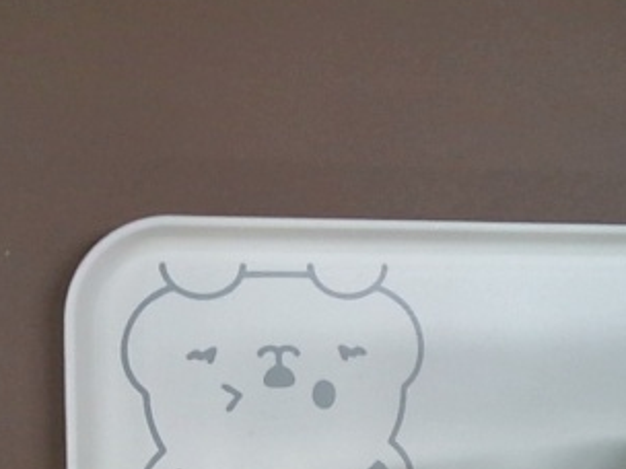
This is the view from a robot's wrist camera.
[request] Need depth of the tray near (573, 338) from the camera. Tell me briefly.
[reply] 29.6 centimetres or so.
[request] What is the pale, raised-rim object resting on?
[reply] The white tray is resting on a brown surface.
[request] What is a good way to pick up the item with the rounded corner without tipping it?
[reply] Grip its rim and keep it level
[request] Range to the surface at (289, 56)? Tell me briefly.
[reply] Approximately 28.7 centimetres.
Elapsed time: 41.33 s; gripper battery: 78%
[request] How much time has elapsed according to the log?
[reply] 41.33 s
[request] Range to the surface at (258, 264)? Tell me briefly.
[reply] About 26.8 centimetres.
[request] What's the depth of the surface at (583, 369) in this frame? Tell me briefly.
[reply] Approximately 29.5 centimetres.
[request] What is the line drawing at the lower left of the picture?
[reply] A cartoon animal, like a bear
